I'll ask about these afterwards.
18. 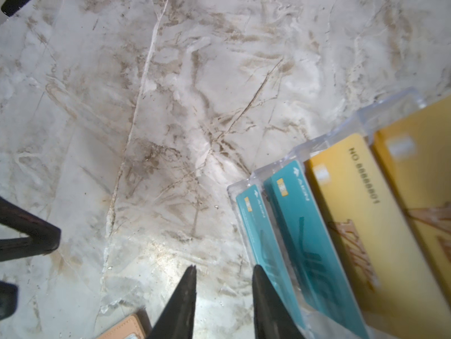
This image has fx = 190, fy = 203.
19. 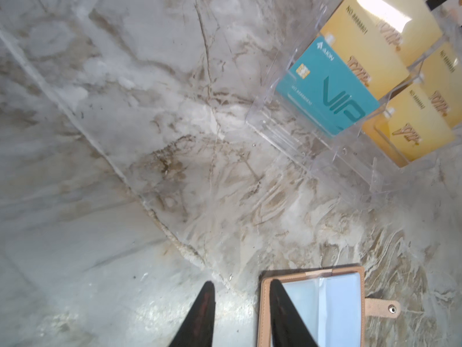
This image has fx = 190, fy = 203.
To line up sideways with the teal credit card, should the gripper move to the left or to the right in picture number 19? right
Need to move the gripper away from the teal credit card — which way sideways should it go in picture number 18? left
